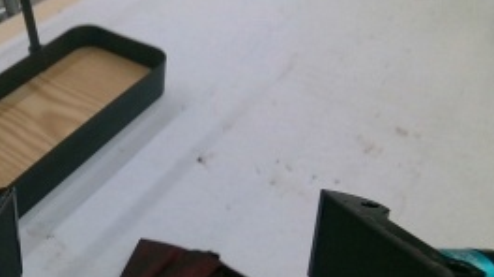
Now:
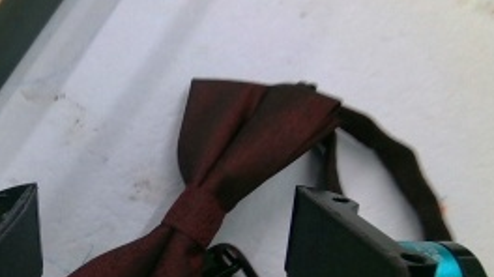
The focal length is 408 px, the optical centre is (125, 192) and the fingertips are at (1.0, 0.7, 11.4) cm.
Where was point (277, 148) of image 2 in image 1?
out of view
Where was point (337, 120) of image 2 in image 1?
out of view
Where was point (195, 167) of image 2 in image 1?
out of view
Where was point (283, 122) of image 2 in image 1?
[185, 273]
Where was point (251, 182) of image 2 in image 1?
out of view
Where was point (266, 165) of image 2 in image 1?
out of view
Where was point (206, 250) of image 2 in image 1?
out of view
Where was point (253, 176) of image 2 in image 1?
out of view
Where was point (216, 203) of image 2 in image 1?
out of view
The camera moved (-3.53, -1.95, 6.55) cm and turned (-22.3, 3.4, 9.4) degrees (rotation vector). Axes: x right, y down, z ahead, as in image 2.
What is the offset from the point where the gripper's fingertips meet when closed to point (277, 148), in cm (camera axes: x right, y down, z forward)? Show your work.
Same point in image 1: out of view, so can't triangulate
Estimated depth ~ 13.2 cm
Right of the camera = (x - centre x) * depth / focal length = (277 - 125) * 13.2 / 408 = 4.9 cm
Down from the camera = (y - centre y) * depth / focal length = (148 - 192) * 13.2 / 408 = -1.4 cm
Offset = (right, down, depth) - fingertips = (4.9, -1.4, 13.2) - (1.0, 0.7, 11.4) = (3.9, -2.1, 1.8) cm
Between the fingers? no
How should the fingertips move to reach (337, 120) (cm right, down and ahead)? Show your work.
Same point in image 1: out of view, so can't triangulate
Estimated depth ~ 13.5 cm
Right of the camera = (x - centre x) * depth / focal length = (337 - 125) * 13.5 / 408 = 7.0 cm
Down from the camera = (y - centre y) * depth / focal length = (120 - 192) * 13.5 / 408 = -2.4 cm
Offset = (right, down, depth) - fingertips = (7.0, -2.4, 13.5) - (1.0, 0.7, 11.4) = (6.0, -3.1, 2.1) cm
Between the fingers? no
